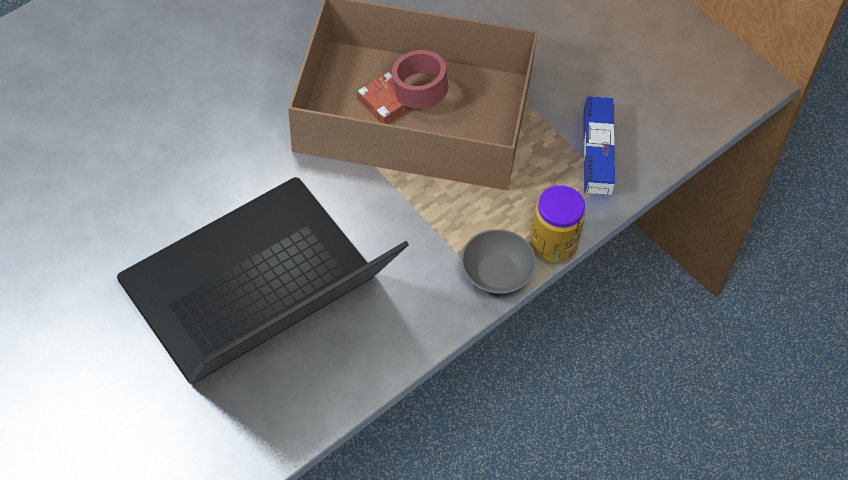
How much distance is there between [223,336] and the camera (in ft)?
6.939

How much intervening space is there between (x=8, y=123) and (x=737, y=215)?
147.0cm

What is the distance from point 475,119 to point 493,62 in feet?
0.397

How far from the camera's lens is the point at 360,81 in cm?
241.4

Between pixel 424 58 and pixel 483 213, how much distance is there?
0.995ft

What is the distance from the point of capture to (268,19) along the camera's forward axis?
2.491 m

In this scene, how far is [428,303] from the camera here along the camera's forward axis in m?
2.175

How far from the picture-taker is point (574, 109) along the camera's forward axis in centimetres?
240.0

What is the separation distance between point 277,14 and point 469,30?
38.1 centimetres

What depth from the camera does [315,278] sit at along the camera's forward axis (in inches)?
85.78

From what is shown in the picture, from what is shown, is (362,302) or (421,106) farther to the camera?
(421,106)

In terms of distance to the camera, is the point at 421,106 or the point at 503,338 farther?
the point at 503,338

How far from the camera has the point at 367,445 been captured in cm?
284.1

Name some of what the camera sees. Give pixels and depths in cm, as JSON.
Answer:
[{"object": "jar", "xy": [557, 224], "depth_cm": 212.8}]

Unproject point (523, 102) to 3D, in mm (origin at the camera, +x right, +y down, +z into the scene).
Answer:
(167, -230, 2251)

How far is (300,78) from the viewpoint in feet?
7.423

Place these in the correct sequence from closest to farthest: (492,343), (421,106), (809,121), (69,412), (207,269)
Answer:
(69,412), (207,269), (421,106), (492,343), (809,121)

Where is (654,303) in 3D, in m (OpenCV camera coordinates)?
(0.523, 0.144, 3.052)
